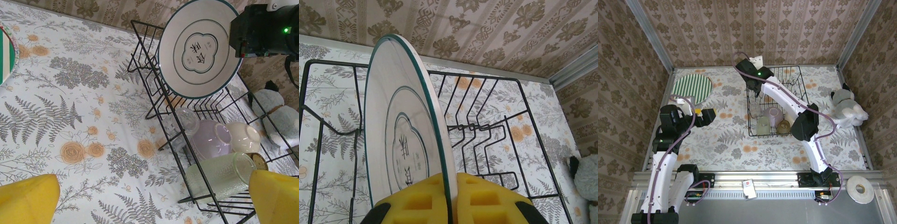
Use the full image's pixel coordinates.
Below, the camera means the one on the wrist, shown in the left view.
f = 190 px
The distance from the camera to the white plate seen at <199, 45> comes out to 0.399 m.
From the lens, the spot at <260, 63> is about 0.839 m away.
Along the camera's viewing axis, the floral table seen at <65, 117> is 0.354 m out.
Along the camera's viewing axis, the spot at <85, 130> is 0.359 m out.
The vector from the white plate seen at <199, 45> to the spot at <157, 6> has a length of 0.301 m.
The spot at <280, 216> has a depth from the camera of 0.072 m.
